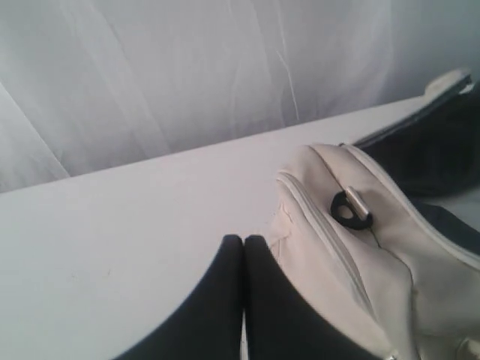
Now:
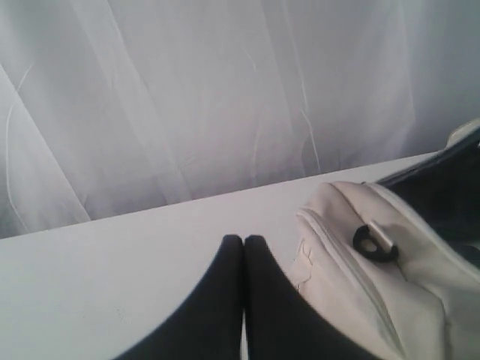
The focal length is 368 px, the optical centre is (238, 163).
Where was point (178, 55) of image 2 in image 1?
[147, 1]
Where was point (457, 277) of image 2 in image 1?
[426, 243]
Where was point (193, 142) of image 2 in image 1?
[169, 94]
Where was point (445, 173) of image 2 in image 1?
[420, 129]
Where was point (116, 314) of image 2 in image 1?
[104, 271]
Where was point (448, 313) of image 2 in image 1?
[415, 281]
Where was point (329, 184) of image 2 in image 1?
[308, 147]
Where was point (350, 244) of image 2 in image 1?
[328, 211]
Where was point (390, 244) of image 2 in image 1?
[365, 212]
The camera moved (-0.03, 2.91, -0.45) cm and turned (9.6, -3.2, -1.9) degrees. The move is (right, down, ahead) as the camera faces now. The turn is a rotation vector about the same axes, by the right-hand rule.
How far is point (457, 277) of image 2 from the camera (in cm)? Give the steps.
Match in image 1: (426, 243)
Lens distortion: small
With the camera's turn undone = (426, 243) rotated by (-9.6, 3.2, 1.9) degrees = (460, 322)
Parallax in y = 322 − 277 = 45 px
Pixels from centre = 322 − 163 = 159 px
Depth = (focal length × move down − pixels from centre × move ahead) / parallax = (368 × 2.91 − 159 × (-0.45)) / 45 = (1070.88 − (-71.55)) / 45 = 1142.43 / 45 = 25.4 cm
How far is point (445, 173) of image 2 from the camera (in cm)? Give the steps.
Match in image 1: (420, 129)
Lens distortion: small
With the camera's turn undone = (420, 129) rotated by (-9.6, 3.2, 1.9) degrees = (446, 197)
Parallax in y = 197 − 173 = 24 px
Pixels from centre = 197 − 163 = 34 px
Depth = (focal length × move down − pixels from centre × move ahead) / parallax = (368 × 2.91 − 34 × (-0.45)) / 24 = (1070.88 − (-15.3)) / 24 = 1086.18 / 24 = 45.3 cm
